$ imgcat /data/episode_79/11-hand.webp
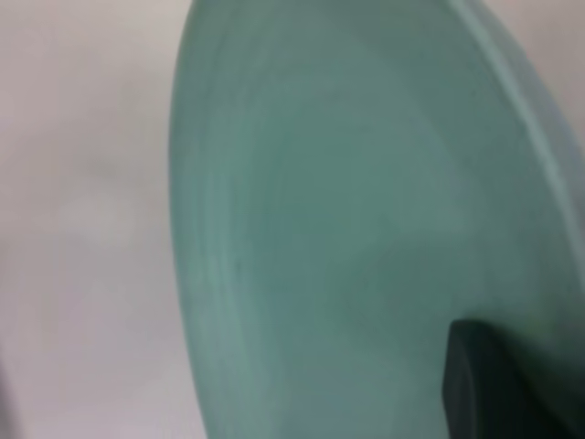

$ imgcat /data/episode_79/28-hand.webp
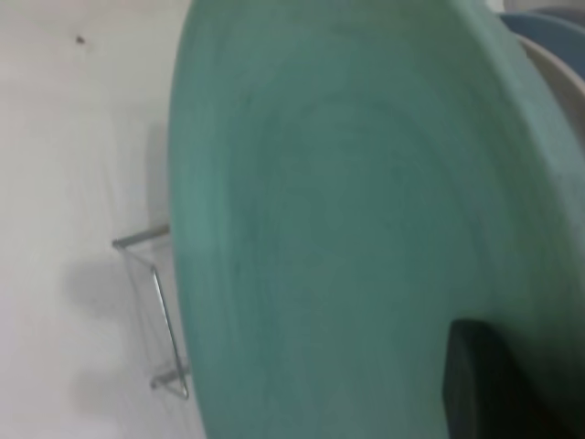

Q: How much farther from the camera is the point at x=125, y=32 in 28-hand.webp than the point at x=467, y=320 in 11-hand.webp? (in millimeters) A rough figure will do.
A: 217mm
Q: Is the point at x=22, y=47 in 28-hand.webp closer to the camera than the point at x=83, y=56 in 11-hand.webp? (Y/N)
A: Y
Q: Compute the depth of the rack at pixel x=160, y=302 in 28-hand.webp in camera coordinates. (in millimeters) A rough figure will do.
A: approx. 338mm
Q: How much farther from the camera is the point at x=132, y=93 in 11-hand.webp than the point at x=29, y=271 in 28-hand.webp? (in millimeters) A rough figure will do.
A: 54mm
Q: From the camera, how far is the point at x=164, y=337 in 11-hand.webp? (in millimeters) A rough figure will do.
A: approx. 346mm
